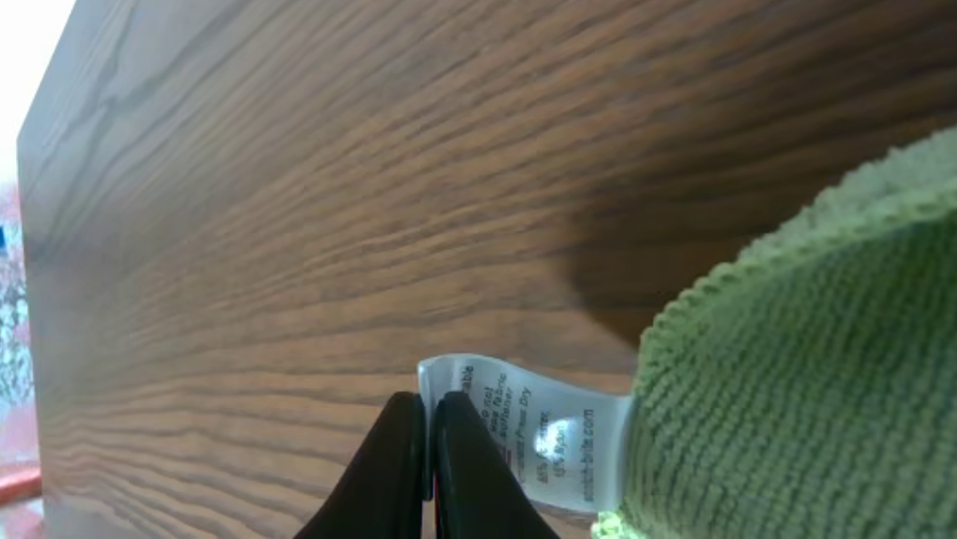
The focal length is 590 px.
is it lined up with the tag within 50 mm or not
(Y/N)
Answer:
Y.
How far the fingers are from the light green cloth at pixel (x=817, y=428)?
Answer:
About 58 mm.
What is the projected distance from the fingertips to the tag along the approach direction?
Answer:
About 9 mm.
